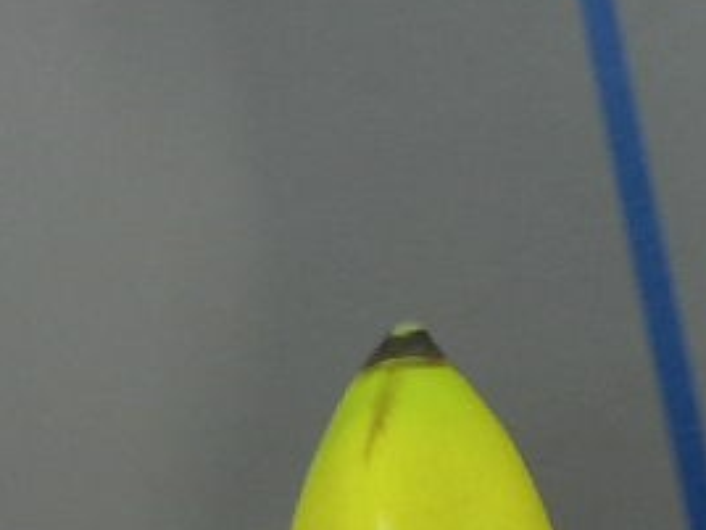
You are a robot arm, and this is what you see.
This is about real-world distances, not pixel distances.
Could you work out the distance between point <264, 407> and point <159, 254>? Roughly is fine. About 59 mm
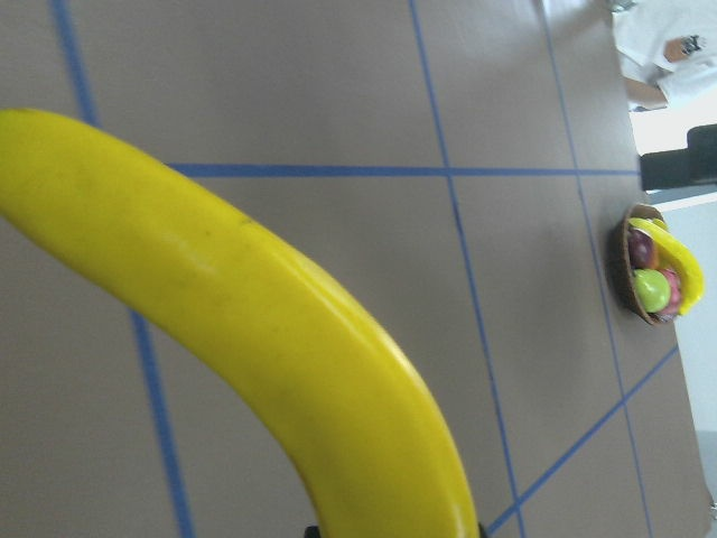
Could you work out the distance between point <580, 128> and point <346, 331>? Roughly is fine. About 1064 mm
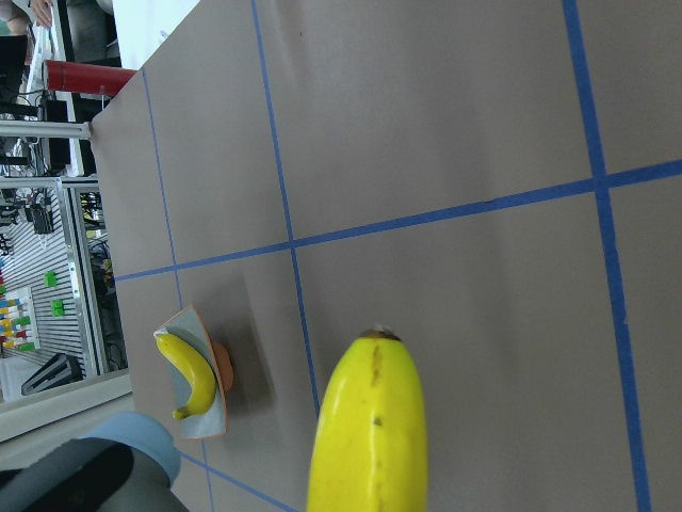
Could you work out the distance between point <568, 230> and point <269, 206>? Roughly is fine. About 426 mm
